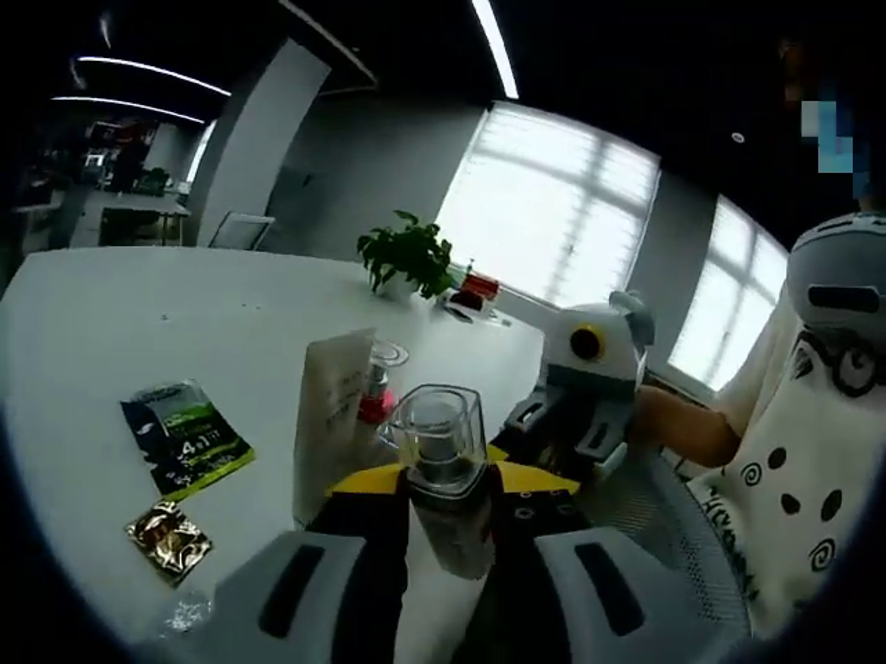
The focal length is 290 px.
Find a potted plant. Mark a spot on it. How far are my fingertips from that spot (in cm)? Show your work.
Where the fingertips would meet: at (443, 443), depth ≈ 12.4 cm
Potted plant: at (407, 262), depth ≈ 99.5 cm
Forward = object depth − fingertip depth = 99.5 − 12.4 = 87.1 cm
Right of the fingertips ≈ -14.3 cm
Down from the fingertips ≈ -29.0 cm
Distance = √(forward² + right² + down²) = √(87.1² + (-14.3)² + (-29.0)²) = 92.9 cm
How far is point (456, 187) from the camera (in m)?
2.48
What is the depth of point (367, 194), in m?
2.64
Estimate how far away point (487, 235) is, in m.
2.48
